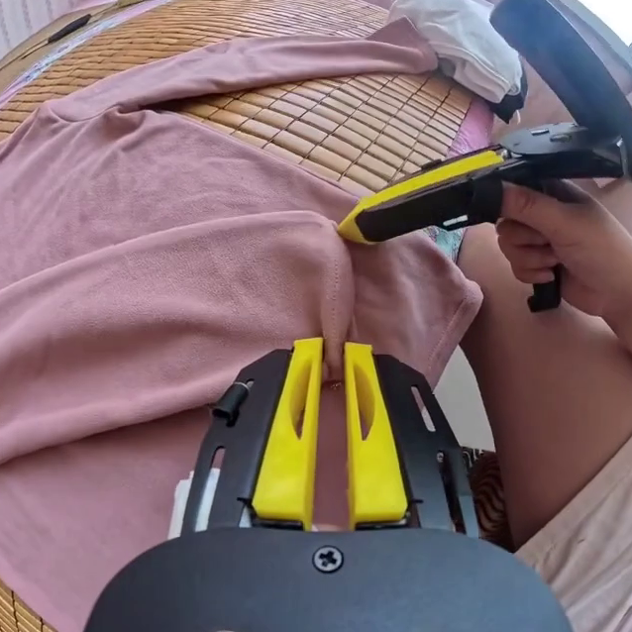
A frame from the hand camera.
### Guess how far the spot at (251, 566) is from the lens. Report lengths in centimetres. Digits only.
4.0

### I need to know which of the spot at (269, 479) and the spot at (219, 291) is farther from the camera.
spot at (219, 291)

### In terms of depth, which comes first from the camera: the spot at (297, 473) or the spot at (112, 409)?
spot at (297, 473)

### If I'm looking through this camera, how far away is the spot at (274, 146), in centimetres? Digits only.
26.5

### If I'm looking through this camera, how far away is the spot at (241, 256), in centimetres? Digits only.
20.0

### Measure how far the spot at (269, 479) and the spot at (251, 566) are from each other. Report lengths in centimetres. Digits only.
2.5

